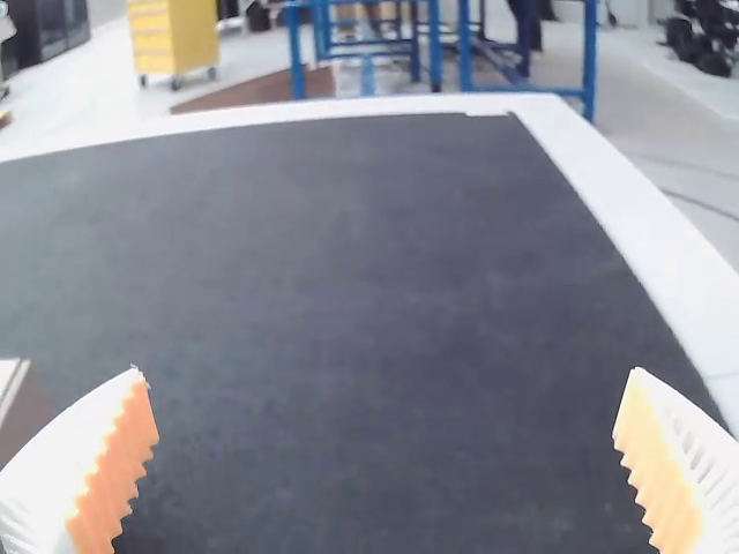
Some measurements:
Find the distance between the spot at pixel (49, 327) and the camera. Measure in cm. 48.0 centimeters
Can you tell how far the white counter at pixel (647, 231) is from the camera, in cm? 60.3 centimeters
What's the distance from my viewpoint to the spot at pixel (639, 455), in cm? 11.9 centimeters
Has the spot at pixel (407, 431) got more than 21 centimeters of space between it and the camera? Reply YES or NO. YES
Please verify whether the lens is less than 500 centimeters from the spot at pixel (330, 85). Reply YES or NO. YES
